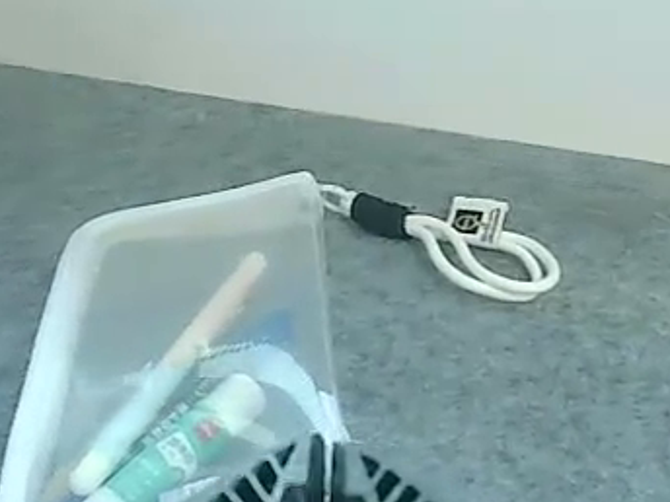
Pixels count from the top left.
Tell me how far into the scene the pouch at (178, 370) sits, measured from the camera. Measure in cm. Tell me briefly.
The camera is 38.4 cm from the pouch at (178, 370).
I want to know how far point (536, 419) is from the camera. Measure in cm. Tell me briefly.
About 35.4 cm.
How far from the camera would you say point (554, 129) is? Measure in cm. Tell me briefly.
Around 52.0 cm.
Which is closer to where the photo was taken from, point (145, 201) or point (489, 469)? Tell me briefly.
Point (489, 469) is closer.
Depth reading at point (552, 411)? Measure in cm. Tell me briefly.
Roughly 35.7 cm from the viewpoint.
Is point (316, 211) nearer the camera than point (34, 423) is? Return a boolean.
False
